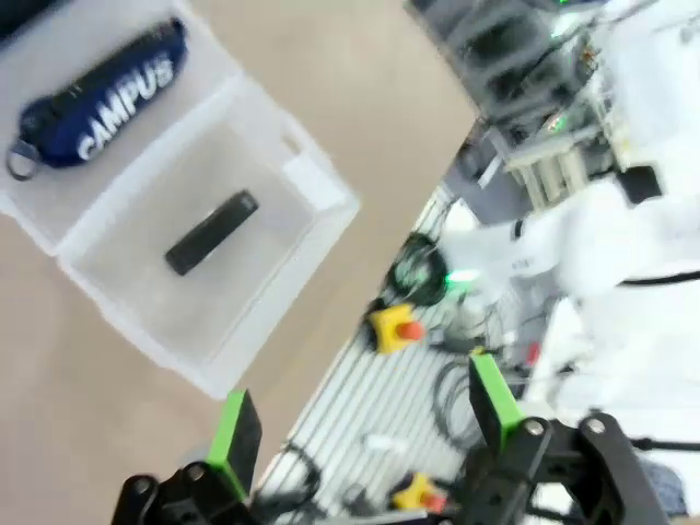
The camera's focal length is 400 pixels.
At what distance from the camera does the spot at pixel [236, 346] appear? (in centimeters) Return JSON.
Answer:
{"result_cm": 42.5}
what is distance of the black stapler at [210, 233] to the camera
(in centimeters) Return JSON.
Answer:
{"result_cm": 40.8}
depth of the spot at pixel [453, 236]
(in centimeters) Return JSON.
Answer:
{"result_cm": 85.1}
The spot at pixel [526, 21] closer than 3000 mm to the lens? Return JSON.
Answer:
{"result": true}
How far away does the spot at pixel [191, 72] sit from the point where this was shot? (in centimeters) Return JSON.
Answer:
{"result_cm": 43.2}
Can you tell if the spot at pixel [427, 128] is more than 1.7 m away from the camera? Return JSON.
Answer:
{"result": false}
